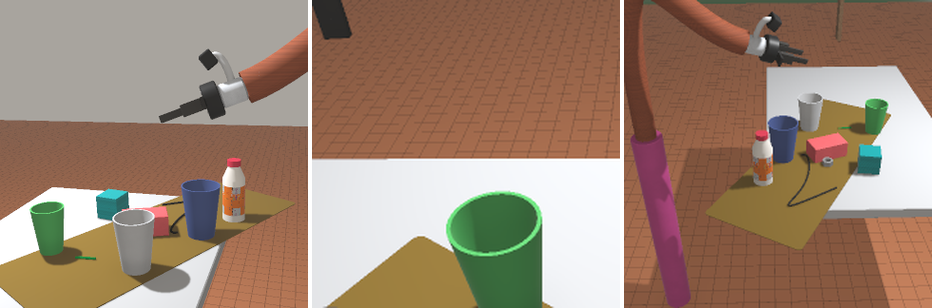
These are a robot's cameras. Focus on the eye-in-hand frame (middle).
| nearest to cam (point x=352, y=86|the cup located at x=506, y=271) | cup located at x=506, y=271 |
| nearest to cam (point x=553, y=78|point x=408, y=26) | point x=553, y=78 |
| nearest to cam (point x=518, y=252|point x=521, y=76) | point x=518, y=252 |
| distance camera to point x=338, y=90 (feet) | 8.0 |
